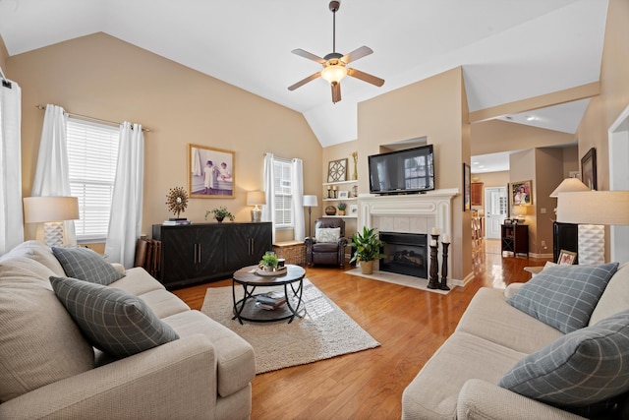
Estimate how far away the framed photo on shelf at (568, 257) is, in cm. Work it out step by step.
Edges: (558, 257), (576, 257)
Real span ≈ 16.3 cm
Span in pixels = 576 - 558 = 18 px
Focal length ≈ 270 px
Distance = focal length × real span / span in pixels = 270 × 16.3 / 18 = 244.5 cm
